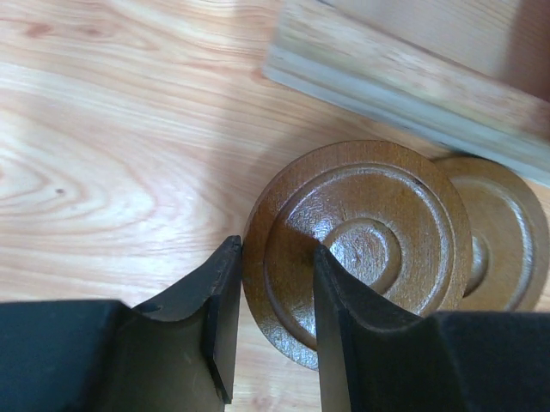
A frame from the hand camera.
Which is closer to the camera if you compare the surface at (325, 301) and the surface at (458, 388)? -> The surface at (458, 388)
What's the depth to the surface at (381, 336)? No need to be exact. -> 5 cm
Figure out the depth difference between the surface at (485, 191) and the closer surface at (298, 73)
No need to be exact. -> 4 cm
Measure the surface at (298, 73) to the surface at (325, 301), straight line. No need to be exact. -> 9 cm
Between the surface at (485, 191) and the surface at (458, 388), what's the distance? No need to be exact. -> 17 cm
